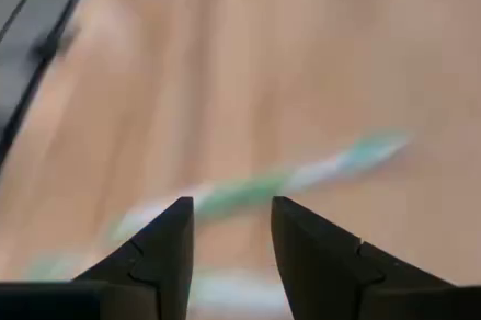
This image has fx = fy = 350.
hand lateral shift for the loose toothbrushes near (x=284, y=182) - right by 4.1 centimeters
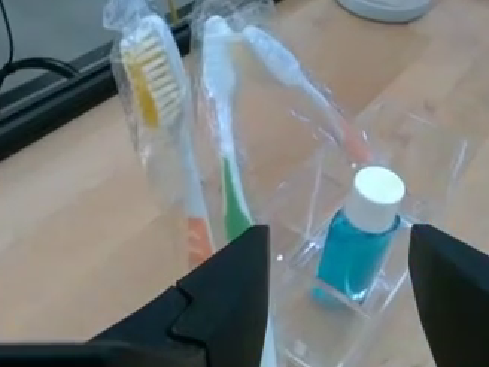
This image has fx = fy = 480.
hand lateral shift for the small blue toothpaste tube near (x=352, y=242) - right by 1.7 centimeters
